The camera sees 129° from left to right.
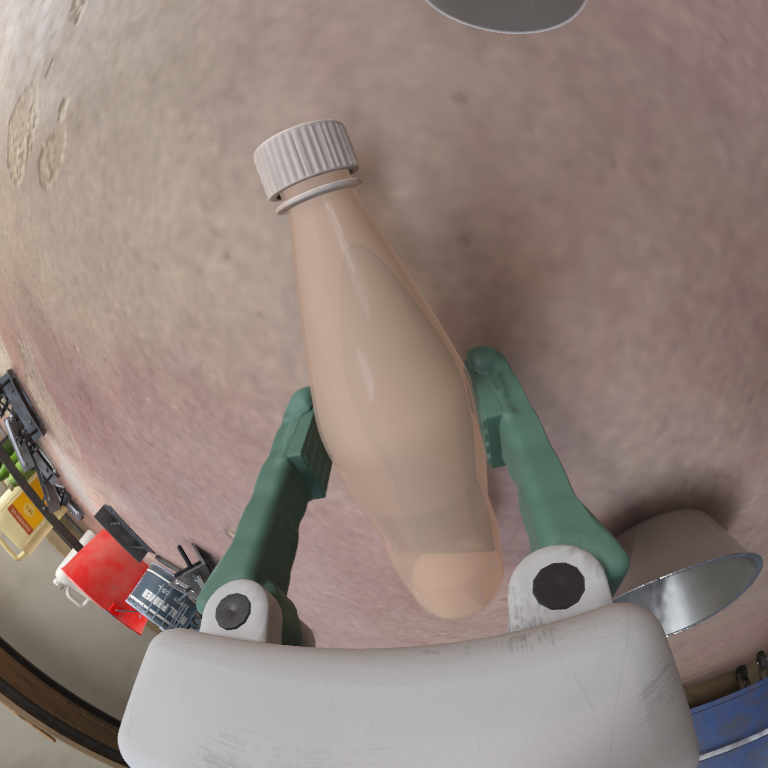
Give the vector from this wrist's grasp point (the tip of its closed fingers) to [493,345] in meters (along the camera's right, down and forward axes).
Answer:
(0.044, -0.024, 0.013)

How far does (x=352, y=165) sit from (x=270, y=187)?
0.024 m

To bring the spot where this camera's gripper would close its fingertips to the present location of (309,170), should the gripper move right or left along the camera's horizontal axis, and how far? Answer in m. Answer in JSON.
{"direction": "left", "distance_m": 0.025}

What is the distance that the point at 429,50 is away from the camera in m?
0.086

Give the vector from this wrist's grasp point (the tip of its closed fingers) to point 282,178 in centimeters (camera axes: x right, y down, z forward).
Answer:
(-3.3, -6.2, -5.9)

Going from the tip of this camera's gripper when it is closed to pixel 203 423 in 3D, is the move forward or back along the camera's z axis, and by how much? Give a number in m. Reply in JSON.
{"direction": "forward", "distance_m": 0.101}

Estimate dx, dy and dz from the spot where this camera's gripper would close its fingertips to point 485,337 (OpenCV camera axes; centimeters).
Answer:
(4.0, -2.8, 1.2)

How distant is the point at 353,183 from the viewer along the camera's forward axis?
0.083m

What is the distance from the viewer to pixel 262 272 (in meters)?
0.157

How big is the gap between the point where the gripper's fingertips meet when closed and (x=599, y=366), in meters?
0.097

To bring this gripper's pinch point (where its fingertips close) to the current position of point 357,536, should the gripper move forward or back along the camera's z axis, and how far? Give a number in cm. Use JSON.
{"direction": "forward", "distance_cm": 12.6}

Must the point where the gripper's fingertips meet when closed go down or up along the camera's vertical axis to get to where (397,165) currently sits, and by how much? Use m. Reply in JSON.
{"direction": "up", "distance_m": 0.094}

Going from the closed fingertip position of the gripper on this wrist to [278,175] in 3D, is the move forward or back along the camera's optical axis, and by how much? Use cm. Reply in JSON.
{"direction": "back", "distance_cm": 5.9}

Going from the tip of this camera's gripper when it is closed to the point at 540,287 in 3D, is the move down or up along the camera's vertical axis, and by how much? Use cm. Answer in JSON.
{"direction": "up", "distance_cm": 4.7}

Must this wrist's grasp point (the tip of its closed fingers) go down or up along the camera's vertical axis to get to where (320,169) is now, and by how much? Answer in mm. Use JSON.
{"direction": "up", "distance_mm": 63}

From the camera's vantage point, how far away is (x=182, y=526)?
15.13 inches

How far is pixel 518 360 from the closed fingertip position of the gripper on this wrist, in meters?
0.060

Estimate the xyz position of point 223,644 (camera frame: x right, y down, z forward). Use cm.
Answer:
(-2.6, 4.3, 4.0)
